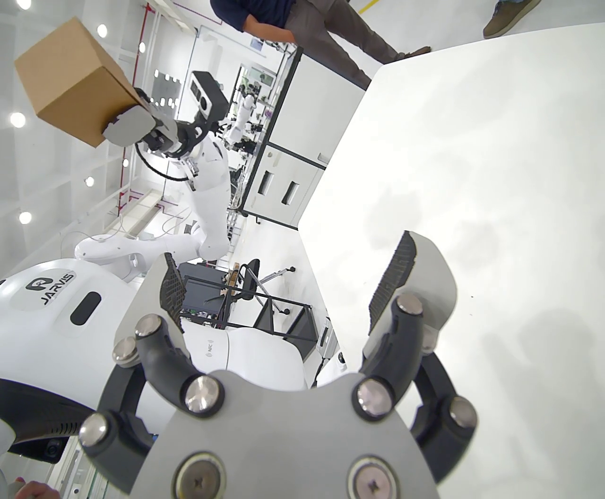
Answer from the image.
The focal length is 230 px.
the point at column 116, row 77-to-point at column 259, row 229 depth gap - 4.309 m.
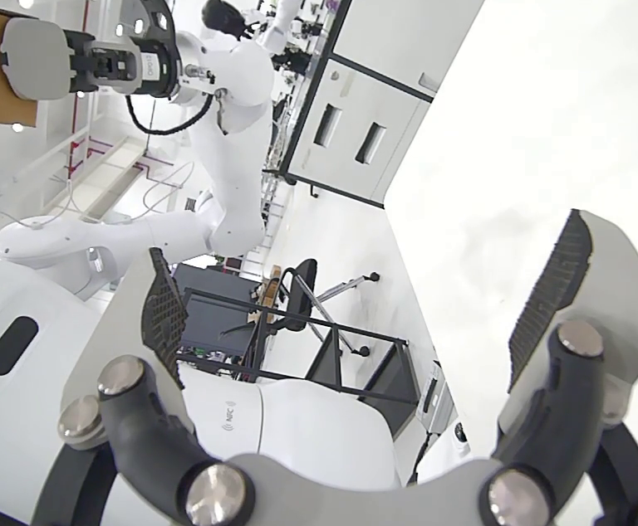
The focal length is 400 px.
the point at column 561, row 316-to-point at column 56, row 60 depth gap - 0.251 m.
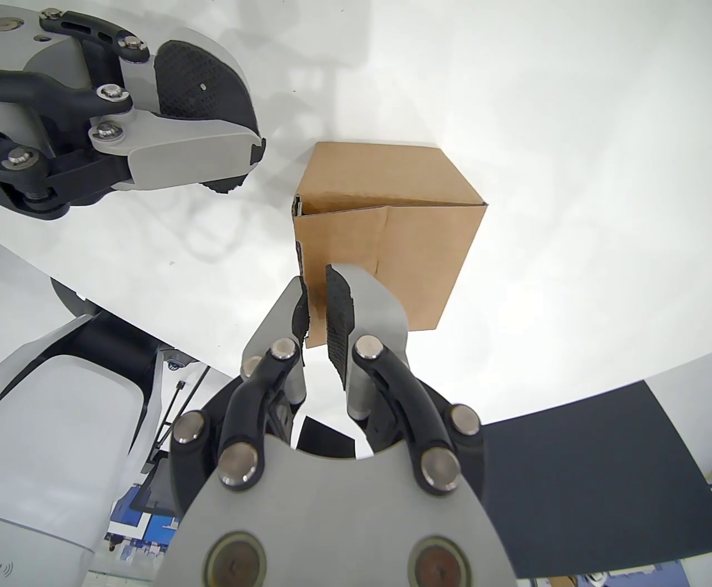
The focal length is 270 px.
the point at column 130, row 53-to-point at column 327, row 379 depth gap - 0.292 m.
